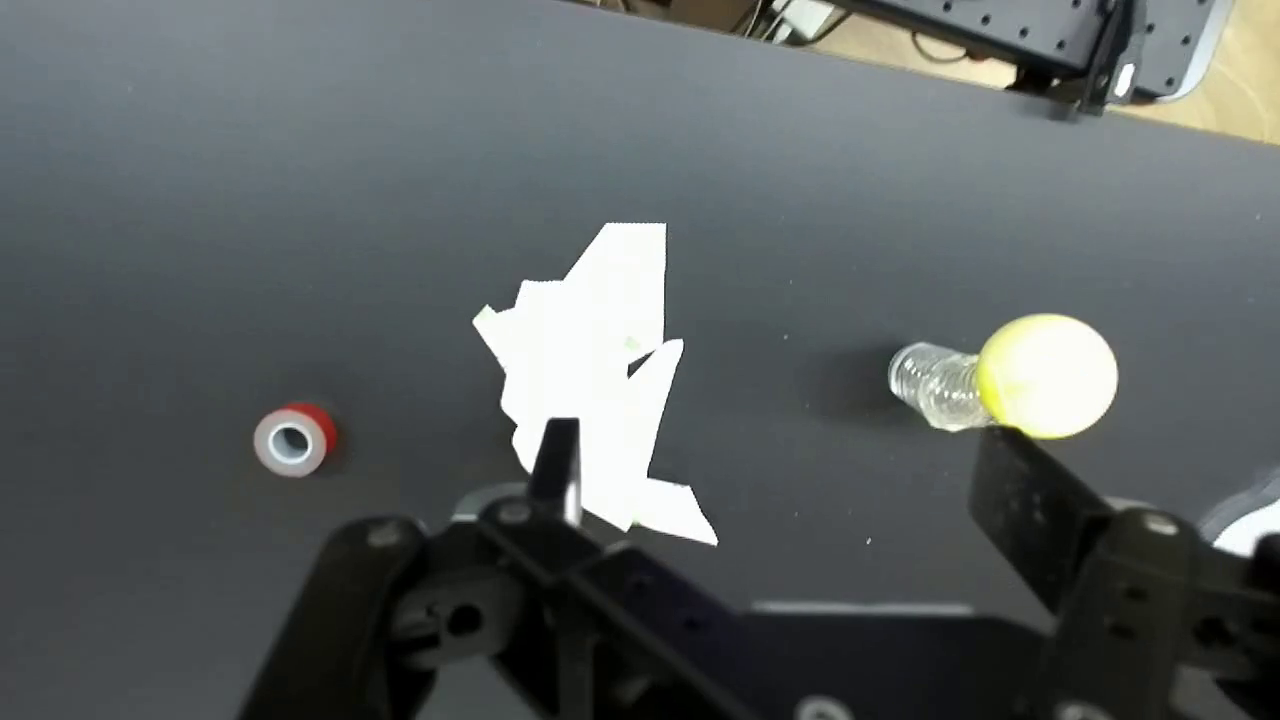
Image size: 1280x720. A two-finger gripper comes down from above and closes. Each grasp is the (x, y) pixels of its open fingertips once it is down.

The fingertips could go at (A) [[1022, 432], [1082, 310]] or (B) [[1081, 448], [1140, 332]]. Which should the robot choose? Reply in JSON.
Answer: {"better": "A", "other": "misses"}

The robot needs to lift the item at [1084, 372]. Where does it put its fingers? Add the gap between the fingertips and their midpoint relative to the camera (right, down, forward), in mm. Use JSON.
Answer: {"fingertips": [[1009, 430], [1072, 300]], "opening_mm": 85, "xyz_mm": [236, 2, 438]}

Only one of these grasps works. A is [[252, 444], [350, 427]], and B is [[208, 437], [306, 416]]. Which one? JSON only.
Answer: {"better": "A", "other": "finger_hits_object"}

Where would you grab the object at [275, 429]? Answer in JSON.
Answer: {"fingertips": [[266, 399], [335, 468]]}

